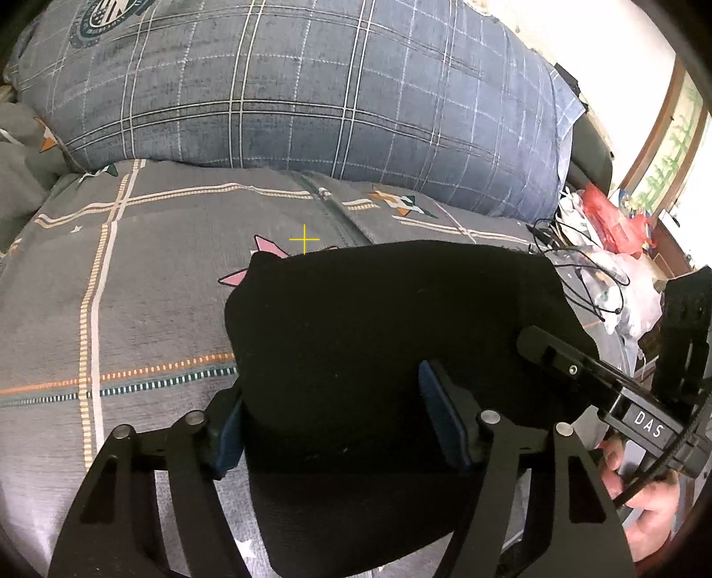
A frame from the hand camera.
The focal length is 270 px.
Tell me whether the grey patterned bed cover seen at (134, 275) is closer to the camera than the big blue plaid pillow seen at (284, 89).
yes
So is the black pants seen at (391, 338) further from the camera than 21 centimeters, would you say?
no
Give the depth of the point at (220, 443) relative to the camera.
6.8 centimeters
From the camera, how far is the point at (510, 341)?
12.9 centimeters
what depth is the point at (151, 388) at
12.1 centimeters
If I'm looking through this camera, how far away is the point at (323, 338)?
10.7 centimeters
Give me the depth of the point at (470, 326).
12.6 centimeters
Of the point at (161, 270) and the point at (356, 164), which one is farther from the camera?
the point at (356, 164)
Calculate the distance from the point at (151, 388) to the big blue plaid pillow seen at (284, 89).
35.9 centimeters
